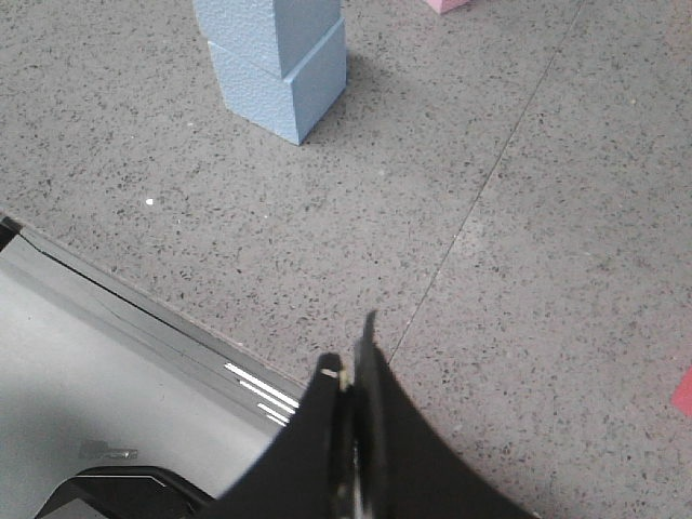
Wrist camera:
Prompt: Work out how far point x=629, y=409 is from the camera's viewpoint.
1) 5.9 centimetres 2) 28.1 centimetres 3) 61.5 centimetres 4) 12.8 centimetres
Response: 2) 28.1 centimetres

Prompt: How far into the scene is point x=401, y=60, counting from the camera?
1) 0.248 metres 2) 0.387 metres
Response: 2) 0.387 metres

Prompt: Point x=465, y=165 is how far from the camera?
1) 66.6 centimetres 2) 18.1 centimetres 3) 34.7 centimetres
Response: 3) 34.7 centimetres

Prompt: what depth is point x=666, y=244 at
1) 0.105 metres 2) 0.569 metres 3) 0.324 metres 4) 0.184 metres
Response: 3) 0.324 metres

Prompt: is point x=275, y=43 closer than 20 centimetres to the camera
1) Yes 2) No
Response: 2) No

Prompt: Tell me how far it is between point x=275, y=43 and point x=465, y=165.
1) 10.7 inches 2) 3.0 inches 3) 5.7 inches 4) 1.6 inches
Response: 3) 5.7 inches

